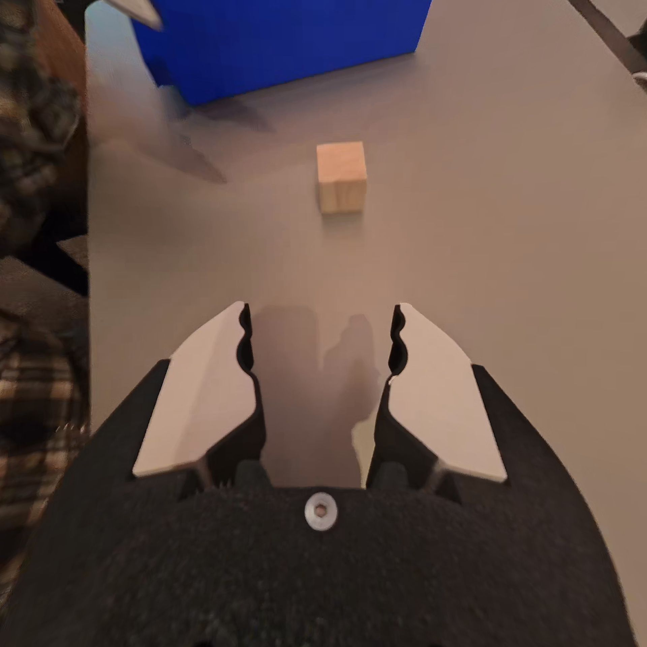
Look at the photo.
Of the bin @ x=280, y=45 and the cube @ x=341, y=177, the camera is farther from the bin.
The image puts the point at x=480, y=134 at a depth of two hundred seventy-four millimetres.
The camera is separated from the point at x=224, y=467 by sixty-six millimetres.
